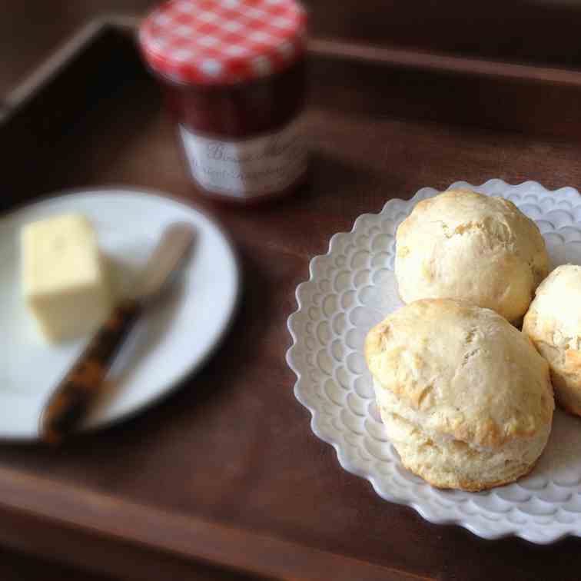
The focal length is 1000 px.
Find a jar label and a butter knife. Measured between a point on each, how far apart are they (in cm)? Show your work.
Jar label: pixel (247, 161), depth ≈ 45.6 cm
Butter knife: pixel (111, 338), depth ≈ 45.6 cm
Offset across the image ≈ 10.2 cm
Depth offset = 45.6 − 45.6 = 0.0 cm
Distance = √(offset across the image² + depth offset²) = √(10.2² + 0.0²) = 10.2 cm
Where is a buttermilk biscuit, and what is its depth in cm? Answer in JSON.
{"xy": [460, 393], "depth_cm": 33.9}
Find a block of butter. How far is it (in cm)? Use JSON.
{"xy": [64, 277], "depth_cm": 46.7}
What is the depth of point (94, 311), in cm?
47.1
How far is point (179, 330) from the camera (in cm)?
45.7
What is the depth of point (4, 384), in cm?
44.3
